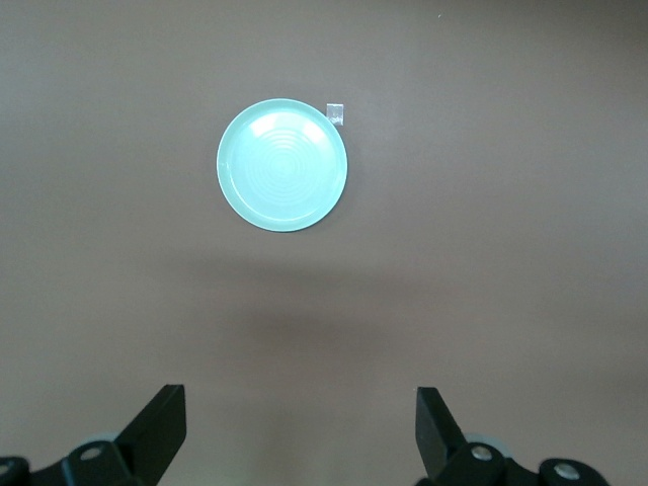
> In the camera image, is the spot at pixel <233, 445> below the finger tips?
yes
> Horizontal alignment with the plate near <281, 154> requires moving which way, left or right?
left
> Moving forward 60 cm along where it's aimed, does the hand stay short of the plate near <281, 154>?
no
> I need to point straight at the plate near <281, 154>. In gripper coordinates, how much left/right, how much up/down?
5.5 cm left; 16.0 cm up
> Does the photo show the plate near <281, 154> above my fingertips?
yes
